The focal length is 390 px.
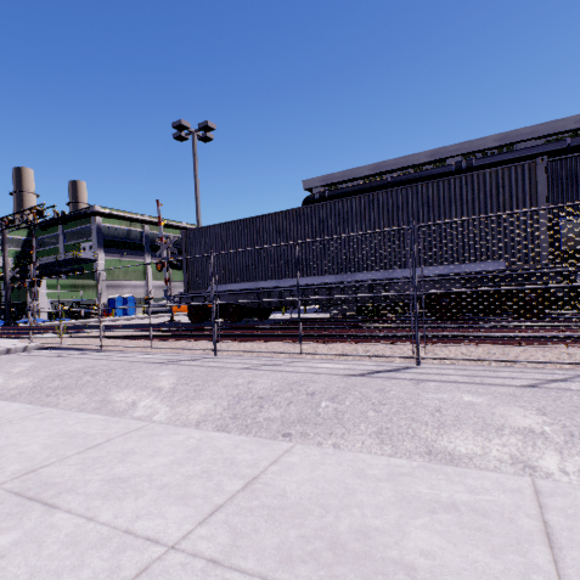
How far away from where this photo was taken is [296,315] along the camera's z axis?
25.0m

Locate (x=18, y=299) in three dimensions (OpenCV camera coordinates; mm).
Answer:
(-33766, 1276, 46326)

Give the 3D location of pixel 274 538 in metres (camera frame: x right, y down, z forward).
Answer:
(-0.07, 1.05, 1.59)

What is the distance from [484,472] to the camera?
215cm

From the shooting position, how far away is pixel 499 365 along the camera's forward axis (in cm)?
574

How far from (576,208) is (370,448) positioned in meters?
18.8

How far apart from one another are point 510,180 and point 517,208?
2.42 ft

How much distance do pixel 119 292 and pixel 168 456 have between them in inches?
2211

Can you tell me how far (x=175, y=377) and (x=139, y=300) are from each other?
179 feet

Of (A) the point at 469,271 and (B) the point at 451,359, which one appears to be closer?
(B) the point at 451,359

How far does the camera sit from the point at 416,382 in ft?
16.7

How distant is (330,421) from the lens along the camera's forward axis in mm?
4117

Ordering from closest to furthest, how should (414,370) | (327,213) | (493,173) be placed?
1. (414,370)
2. (493,173)
3. (327,213)

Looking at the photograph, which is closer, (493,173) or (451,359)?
(451,359)

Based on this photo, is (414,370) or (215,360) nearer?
(414,370)

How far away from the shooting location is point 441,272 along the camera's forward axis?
11.0 m

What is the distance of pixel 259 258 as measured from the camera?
14187mm

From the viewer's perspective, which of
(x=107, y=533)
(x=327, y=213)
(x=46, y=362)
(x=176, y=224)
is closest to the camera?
(x=107, y=533)

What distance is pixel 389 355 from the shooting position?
6368 millimetres

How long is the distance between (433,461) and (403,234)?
30.0 ft

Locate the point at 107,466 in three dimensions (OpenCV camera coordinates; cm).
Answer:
(-116, 113, 236)

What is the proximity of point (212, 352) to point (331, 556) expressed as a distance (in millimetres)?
7328

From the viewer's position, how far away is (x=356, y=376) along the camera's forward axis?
561 centimetres
